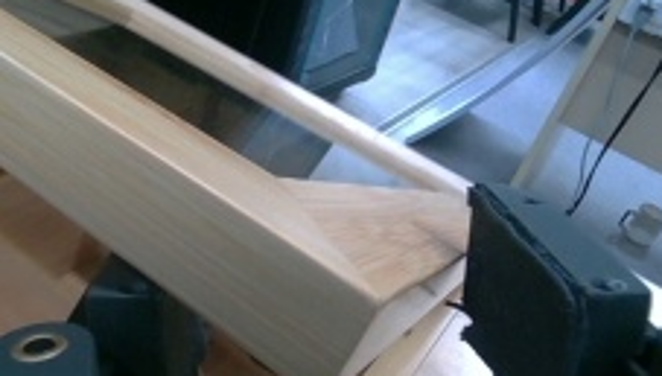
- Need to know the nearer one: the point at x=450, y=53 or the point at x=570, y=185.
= point at x=570, y=185
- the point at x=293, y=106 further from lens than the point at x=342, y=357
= Yes
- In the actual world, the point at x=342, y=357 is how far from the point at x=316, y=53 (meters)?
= 1.77
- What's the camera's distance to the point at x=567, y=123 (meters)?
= 1.57
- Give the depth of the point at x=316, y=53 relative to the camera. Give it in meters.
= 1.80
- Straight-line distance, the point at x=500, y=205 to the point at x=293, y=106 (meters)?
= 0.23
